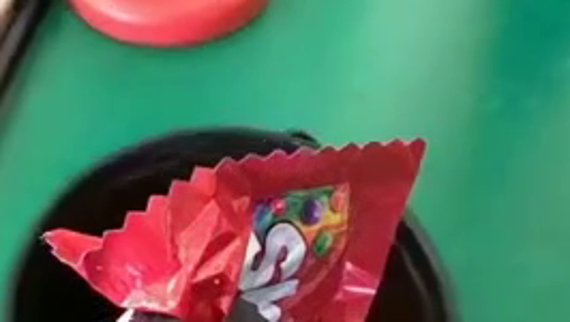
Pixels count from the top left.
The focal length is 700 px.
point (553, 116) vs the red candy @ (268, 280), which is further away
I think point (553, 116).

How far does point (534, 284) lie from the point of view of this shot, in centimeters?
Close to 37.5cm.

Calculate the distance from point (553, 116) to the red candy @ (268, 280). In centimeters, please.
Straight line: 36.9cm.

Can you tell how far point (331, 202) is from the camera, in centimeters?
Roughly 11.4cm.

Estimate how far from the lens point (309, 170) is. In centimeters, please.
It's roughly 11.0cm from the lens.

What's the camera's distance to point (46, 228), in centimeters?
23.5cm or so.

